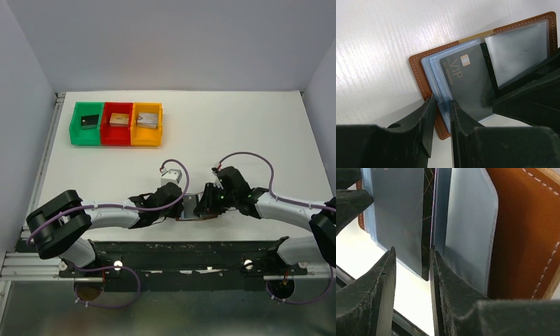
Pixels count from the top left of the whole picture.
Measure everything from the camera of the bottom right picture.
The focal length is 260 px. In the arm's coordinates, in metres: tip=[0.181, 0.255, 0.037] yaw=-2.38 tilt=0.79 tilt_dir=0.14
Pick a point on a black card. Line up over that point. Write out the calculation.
Black card: at (398, 187)
Going straight down, the gripper lands at: (418, 253)
Offset right in the picture ≈ -0.012 m
Offset up in the picture ≈ 0.038 m
Picture right, in the arm's axes = (cos(yaw), sin(yaw)) = (cos(-2.38), sin(-2.38)) = (-0.724, -0.690)
Picture up, in the arm's axes = (-sin(yaw), cos(yaw)) = (0.690, -0.724)
Move = offset right × picture right + offset up × picture up = -0.012 × (-0.724, -0.690) + 0.038 × (0.690, -0.724) = (0.035, -0.019) m
New position = tip + move = (0.181, 0.255) + (0.035, -0.019) = (0.216, 0.236) m
Length of the move = √(0.035² + (-0.019)²) = 0.040 m
Already lined up (within 0.02 m)? 0.040 ≥ 0.02, so no
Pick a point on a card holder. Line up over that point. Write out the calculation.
Card holder: at (521, 214)
Going straight down, the gripper lands at: (418, 253)
Offset right in the picture ≈ 0.055 m
Offset up in the picture ≈ 0.039 m
Picture right, in the arm's axes = (cos(yaw), sin(yaw)) = (cos(-2.38), sin(-2.38)) = (-0.724, -0.690)
Picture up, in the arm's axes = (-sin(yaw), cos(yaw)) = (0.690, -0.724)
Move = offset right × picture right + offset up × picture up = 0.055 × (-0.724, -0.690) + 0.039 × (0.690, -0.724) = (-0.013, -0.066) m
New position = tip + move = (0.181, 0.255) + (-0.013, -0.066) = (0.168, 0.189) m
Length of the move = √((-0.013)² + (-0.066)²) = 0.067 m
Already lined up (within 0.02 m)? 0.067 ≥ 0.02, so no
